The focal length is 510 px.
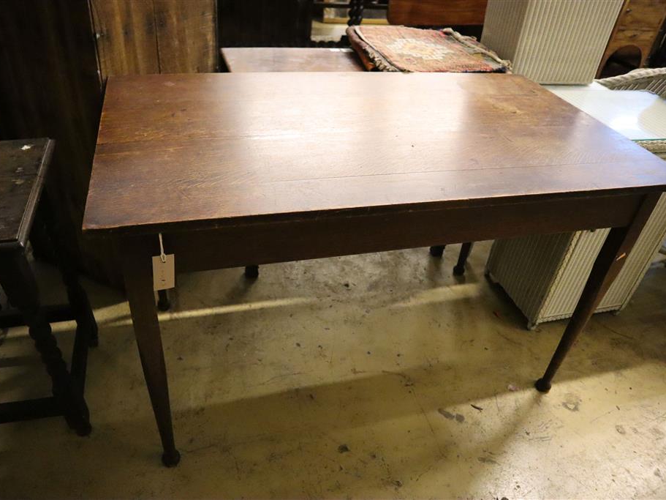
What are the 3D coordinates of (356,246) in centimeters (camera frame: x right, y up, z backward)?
(5, 1, -107)

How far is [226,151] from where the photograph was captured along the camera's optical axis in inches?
43.7

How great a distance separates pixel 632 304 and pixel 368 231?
62.1 inches

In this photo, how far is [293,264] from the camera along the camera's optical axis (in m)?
2.14

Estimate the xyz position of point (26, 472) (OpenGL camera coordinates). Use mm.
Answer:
(-810, -588, -1321)

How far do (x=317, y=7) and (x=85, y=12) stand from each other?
2466 millimetres

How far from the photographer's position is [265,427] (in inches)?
59.1

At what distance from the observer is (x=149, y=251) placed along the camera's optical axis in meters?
0.93

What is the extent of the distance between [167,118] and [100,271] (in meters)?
0.91

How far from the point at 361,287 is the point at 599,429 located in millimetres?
933

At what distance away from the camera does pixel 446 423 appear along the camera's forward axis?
1.57 metres

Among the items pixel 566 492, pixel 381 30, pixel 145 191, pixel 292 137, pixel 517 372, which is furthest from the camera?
pixel 381 30

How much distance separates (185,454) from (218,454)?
0.30ft

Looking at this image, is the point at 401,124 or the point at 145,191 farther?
the point at 401,124

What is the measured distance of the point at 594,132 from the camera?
1.36 metres

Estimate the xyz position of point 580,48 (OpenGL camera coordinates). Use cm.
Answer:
(88, 71, -184)

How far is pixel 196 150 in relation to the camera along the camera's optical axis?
1.10 m

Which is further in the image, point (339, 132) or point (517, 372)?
point (517, 372)

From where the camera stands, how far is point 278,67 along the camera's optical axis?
1.82m

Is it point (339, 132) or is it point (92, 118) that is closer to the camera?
point (339, 132)

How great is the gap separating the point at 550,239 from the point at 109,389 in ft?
5.00

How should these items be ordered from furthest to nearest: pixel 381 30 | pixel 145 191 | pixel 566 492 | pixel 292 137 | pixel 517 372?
pixel 381 30, pixel 517 372, pixel 566 492, pixel 292 137, pixel 145 191

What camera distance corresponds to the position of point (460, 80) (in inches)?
64.3
